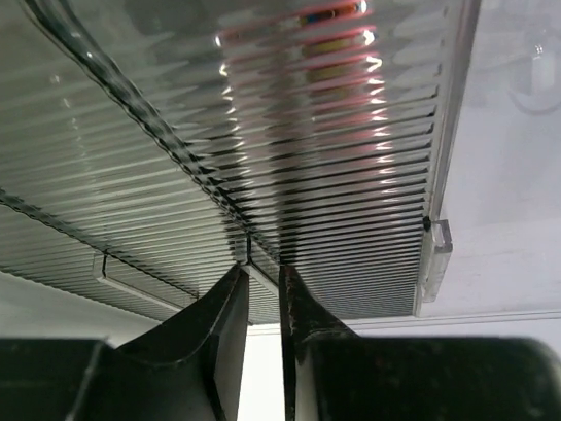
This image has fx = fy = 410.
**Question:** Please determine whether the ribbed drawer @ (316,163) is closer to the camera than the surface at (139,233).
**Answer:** yes

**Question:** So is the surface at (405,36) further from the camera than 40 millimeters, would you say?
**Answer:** yes

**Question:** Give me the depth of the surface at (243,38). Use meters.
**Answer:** about 0.068 meters

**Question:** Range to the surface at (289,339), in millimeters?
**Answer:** about 80 millimeters

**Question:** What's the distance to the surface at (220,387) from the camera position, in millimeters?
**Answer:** about 82 millimeters

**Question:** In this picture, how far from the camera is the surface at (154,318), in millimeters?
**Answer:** about 243 millimeters

